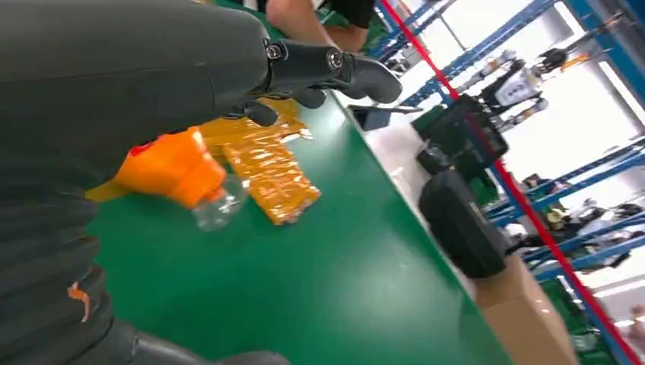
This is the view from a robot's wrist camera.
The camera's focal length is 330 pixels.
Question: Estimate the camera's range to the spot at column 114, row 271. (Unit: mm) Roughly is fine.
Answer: 249 mm

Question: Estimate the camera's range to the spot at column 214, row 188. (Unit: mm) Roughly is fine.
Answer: 323 mm

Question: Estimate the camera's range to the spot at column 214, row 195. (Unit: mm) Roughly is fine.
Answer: 323 mm

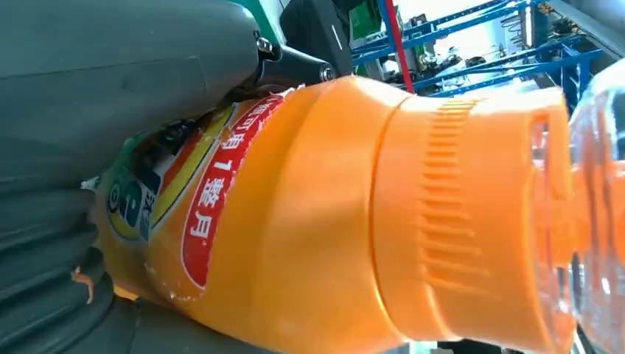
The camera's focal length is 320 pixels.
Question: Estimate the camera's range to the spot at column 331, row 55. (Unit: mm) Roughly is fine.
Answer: 873 mm

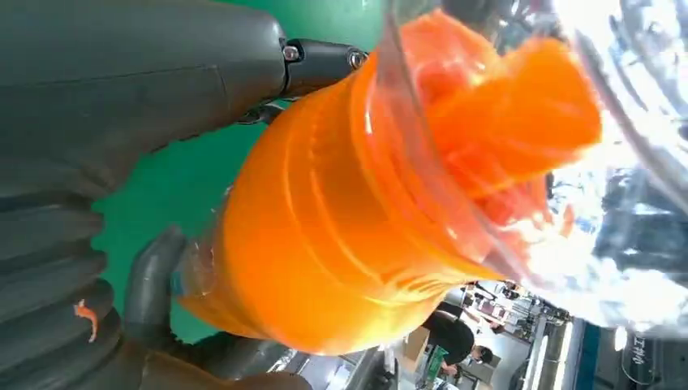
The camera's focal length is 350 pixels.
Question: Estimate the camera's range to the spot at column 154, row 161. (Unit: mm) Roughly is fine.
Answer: 328 mm

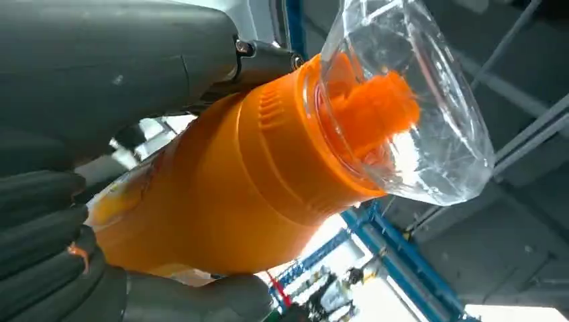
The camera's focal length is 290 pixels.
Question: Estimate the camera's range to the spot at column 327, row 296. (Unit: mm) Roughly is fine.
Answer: 3142 mm

